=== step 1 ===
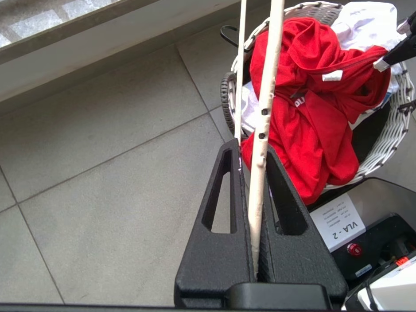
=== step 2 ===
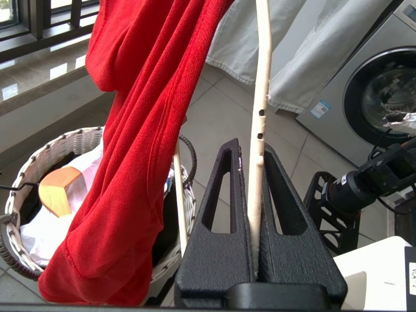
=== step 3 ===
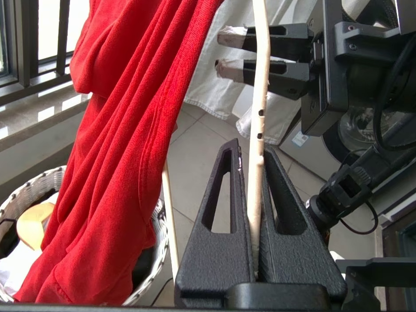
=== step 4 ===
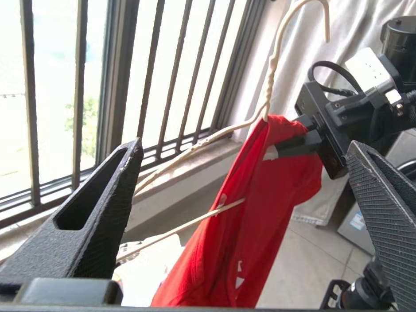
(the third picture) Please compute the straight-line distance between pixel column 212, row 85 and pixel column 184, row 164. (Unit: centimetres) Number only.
53

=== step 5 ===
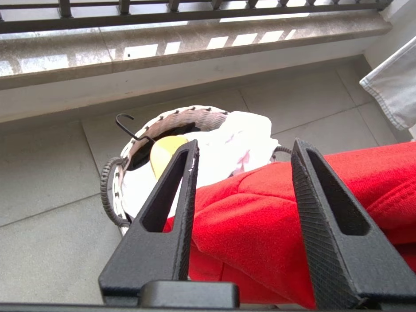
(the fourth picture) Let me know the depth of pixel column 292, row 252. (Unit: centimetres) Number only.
151

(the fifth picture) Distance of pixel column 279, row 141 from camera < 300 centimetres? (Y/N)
Y.

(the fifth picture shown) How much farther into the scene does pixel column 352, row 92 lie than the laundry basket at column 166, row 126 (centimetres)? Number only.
85

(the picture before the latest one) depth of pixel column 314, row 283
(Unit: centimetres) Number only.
136

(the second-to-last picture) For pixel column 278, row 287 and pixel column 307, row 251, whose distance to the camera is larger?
pixel column 307, row 251

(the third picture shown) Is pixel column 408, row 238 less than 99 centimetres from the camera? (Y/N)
N.

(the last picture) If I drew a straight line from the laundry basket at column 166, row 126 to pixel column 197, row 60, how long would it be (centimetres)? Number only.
34

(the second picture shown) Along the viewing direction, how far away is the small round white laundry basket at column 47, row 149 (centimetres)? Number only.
64

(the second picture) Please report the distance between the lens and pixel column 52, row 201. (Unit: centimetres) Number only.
58

